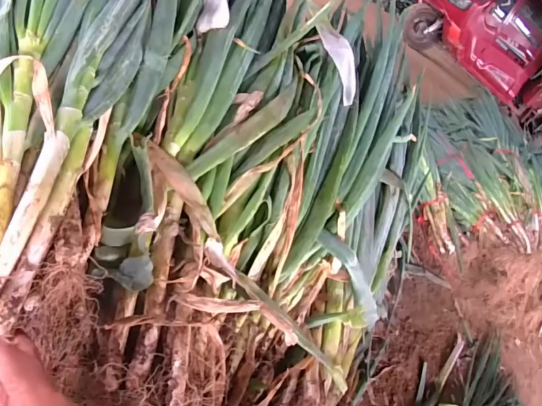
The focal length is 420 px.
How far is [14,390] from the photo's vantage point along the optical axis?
295 mm

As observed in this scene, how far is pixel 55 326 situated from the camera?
431mm

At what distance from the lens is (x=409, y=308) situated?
4.496 ft

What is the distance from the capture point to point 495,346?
5.158ft

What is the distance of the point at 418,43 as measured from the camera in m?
3.64

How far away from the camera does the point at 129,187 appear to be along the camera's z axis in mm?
567

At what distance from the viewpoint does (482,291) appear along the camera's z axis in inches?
63.83

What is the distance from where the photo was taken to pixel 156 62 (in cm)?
55.9
